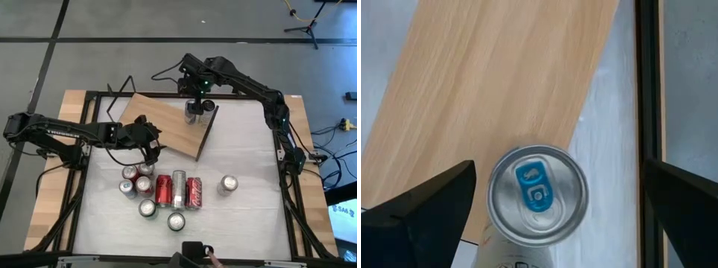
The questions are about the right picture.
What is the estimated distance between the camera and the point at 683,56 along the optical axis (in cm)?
33.9

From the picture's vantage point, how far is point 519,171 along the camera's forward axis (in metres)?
0.12

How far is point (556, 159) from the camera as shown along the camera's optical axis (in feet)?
0.40

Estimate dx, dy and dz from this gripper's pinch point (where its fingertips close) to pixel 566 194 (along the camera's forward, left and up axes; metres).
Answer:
(0.013, -0.004, -0.011)

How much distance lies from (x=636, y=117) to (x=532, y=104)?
147mm

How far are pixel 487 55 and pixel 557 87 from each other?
80 millimetres

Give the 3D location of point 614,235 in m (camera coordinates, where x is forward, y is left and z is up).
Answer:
(0.309, -0.096, -0.130)

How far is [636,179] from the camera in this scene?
31.3 centimetres

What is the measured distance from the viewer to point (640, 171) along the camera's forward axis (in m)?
0.31

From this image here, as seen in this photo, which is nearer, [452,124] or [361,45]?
[452,124]

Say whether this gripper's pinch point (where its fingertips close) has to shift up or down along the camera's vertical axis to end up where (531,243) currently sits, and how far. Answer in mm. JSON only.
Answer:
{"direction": "down", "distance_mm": 36}

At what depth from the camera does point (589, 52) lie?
0.26m

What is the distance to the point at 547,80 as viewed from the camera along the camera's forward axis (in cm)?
25.6

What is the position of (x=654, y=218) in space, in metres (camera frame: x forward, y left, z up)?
(0.301, -0.143, -0.105)

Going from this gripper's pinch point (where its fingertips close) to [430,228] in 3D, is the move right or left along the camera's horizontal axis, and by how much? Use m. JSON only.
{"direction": "left", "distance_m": 0.041}

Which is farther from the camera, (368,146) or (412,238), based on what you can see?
(368,146)

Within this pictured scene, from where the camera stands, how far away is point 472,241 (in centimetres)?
24.6

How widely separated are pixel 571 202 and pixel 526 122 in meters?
0.14

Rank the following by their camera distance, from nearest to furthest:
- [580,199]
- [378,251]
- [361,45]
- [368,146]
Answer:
[378,251] → [580,199] → [368,146] → [361,45]

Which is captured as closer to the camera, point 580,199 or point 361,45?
point 580,199

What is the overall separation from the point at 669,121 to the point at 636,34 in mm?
127

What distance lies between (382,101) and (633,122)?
0.29 m

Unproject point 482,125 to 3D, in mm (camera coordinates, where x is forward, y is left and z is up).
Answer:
(248, 59, 9)

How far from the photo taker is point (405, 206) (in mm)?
65

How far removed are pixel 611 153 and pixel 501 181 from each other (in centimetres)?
22.0

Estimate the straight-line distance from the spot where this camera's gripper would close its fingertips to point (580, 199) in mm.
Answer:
23

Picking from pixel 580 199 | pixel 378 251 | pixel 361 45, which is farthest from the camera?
pixel 361 45
